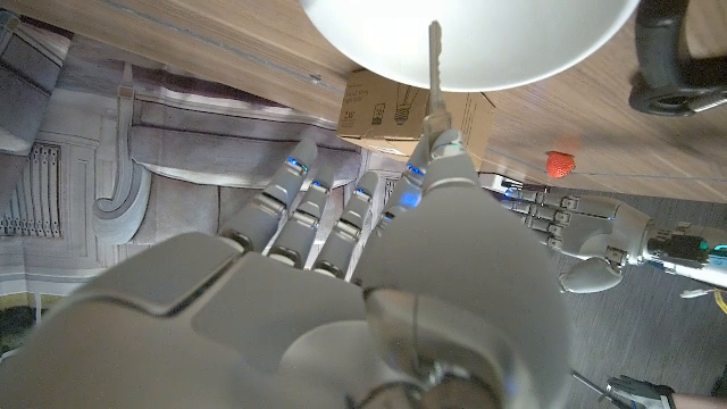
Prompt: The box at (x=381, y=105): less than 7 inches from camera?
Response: no

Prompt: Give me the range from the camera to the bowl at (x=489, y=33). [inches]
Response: ~5.8 inches

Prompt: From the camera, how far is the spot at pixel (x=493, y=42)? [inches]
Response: ~5.9 inches

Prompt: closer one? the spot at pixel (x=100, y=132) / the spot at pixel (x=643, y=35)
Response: the spot at pixel (x=643, y=35)

